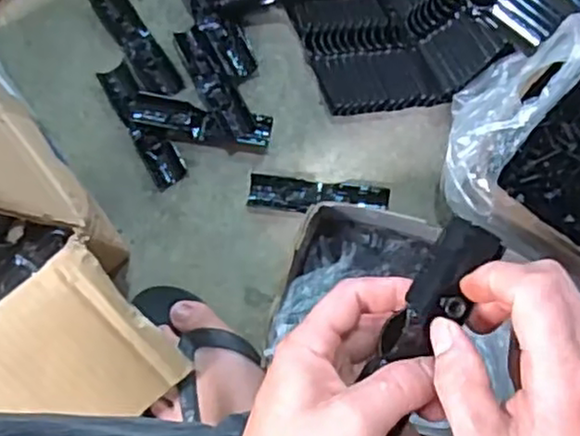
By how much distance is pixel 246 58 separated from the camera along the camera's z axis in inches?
25.75

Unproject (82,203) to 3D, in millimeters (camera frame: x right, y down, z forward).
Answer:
(-159, -11, 533)

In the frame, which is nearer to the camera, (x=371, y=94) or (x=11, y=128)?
(x=11, y=128)

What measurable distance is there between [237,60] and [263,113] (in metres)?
0.056

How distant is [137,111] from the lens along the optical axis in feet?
2.141

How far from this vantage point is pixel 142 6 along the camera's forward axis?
2.192 ft

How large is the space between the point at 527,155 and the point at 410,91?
12.2cm

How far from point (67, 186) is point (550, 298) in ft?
1.242

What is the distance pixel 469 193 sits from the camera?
546mm

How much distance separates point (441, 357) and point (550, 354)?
0.054 m

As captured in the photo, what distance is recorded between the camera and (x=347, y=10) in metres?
0.633

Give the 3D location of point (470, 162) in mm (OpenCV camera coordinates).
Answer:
(143, -44, 536)

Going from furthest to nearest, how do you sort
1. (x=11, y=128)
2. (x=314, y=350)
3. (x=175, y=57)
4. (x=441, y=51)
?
(x=175, y=57)
(x=441, y=51)
(x=11, y=128)
(x=314, y=350)

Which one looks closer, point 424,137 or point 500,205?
point 500,205

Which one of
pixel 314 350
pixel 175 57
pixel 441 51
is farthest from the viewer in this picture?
pixel 175 57

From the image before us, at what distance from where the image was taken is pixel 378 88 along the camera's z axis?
24.36 inches

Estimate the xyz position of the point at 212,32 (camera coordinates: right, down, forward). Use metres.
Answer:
(-0.074, -0.178, 0.653)

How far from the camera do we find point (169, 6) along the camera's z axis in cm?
66.5

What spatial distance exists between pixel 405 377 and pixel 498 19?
1.197ft

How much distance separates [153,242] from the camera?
0.643m

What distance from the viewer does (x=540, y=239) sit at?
0.538m

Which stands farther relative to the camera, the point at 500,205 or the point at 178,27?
the point at 178,27

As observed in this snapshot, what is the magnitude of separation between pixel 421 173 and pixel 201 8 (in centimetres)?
26.3
